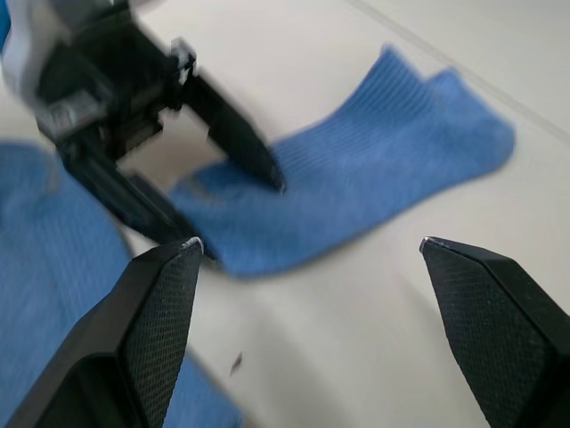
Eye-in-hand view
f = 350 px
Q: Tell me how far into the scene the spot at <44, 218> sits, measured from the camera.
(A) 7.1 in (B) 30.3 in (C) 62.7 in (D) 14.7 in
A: A
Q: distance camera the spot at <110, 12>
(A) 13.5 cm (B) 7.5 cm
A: A
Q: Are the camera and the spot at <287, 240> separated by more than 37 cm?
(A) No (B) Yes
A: A
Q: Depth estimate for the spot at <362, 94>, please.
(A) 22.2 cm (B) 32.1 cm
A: A
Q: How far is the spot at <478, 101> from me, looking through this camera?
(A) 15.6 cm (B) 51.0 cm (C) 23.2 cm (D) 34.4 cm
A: C
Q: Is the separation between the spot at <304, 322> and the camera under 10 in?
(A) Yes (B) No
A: A
